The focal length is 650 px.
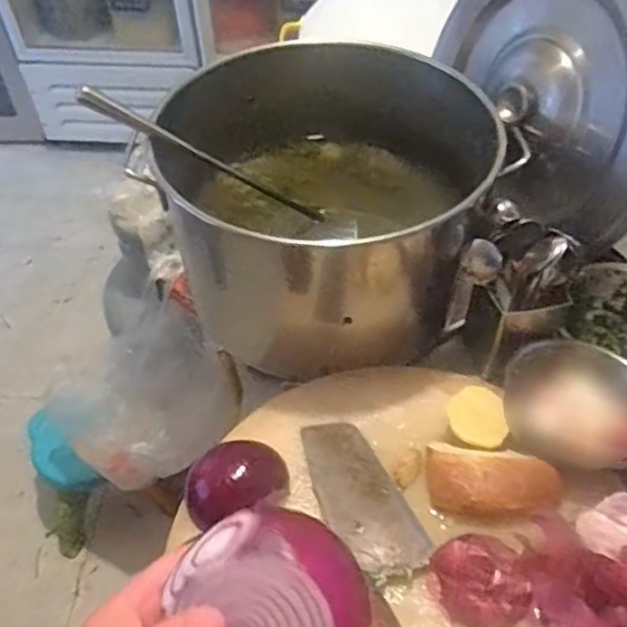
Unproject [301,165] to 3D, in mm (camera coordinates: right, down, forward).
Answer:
(-15, -181, 800)

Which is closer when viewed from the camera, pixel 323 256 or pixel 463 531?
pixel 463 531

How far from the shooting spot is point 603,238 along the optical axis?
611mm

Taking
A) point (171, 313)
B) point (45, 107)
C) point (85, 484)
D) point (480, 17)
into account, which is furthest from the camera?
point (45, 107)

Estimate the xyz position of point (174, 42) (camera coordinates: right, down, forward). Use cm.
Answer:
(-44.0, -86.2, 207.8)

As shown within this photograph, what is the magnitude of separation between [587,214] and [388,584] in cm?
38.6

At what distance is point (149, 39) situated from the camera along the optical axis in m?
2.109

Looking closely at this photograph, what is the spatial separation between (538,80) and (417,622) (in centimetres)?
52.4

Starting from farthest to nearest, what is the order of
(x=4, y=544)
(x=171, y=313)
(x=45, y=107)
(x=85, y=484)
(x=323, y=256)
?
1. (x=45, y=107)
2. (x=4, y=544)
3. (x=85, y=484)
4. (x=171, y=313)
5. (x=323, y=256)

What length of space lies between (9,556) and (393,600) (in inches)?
45.81

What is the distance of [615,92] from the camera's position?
23.35 inches

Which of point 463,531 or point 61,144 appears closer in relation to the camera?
point 463,531

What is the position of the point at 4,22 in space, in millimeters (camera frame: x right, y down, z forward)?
(-1005, -946, 2126)

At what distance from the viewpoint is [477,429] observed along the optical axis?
23.42 inches

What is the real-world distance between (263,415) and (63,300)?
1.440 meters

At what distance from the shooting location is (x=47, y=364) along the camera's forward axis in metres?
1.760

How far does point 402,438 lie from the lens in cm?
61.6

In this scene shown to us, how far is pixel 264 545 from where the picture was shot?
28.5 centimetres

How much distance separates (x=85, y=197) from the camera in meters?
2.158

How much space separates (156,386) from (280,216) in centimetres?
48.5

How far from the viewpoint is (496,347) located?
2.116 feet

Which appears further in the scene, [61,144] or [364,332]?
[61,144]

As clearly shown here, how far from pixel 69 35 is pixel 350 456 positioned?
2063 millimetres
